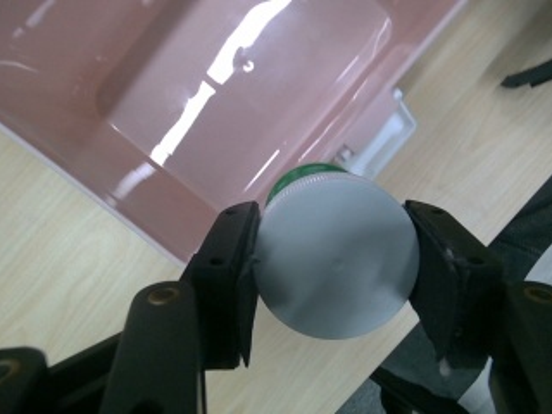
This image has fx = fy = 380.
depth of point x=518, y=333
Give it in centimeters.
6 centimetres
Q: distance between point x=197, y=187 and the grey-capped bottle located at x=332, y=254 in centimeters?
22 centimetres
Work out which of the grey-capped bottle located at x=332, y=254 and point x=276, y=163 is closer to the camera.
the grey-capped bottle located at x=332, y=254
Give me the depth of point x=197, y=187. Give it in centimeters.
30 centimetres
